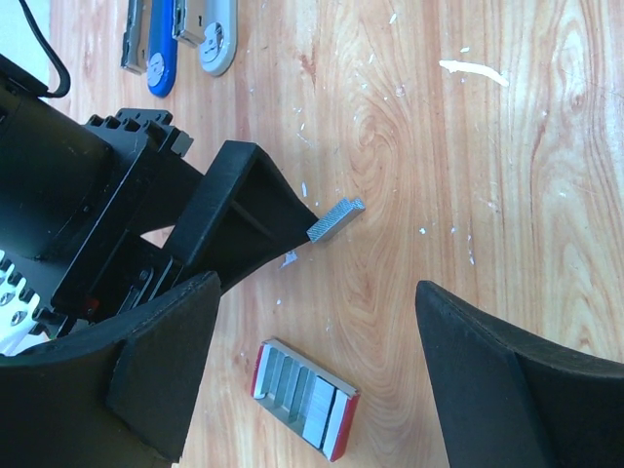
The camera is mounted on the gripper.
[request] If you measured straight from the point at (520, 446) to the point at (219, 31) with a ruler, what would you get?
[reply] Around 11.7in
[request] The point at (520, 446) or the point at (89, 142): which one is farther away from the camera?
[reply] The point at (89, 142)
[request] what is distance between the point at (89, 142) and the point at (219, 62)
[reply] Around 6.3in
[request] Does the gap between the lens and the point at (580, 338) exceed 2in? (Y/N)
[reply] Y
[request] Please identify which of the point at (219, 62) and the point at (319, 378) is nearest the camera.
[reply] The point at (319, 378)
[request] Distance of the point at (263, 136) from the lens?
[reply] Around 9.9in
